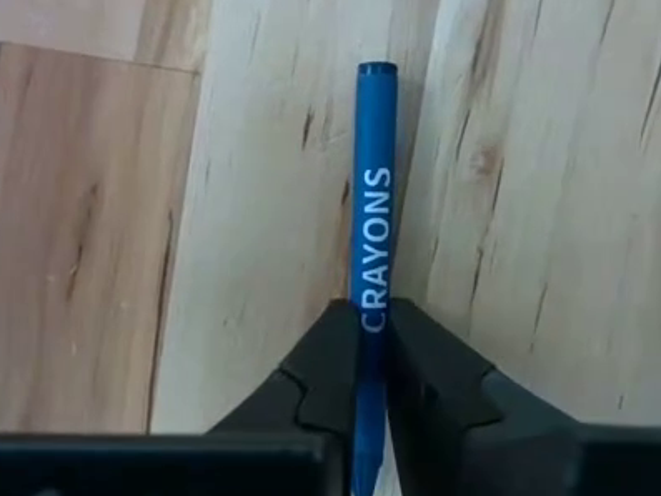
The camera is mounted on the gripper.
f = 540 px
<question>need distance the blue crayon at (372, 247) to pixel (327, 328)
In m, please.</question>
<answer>approximately 0.016m</answer>
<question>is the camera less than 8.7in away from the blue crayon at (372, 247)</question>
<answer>yep</answer>
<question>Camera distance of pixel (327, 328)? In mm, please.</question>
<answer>approximately 91mm</answer>
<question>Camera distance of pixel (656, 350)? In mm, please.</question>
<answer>approximately 100mm</answer>
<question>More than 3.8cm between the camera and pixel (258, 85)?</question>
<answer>yep</answer>
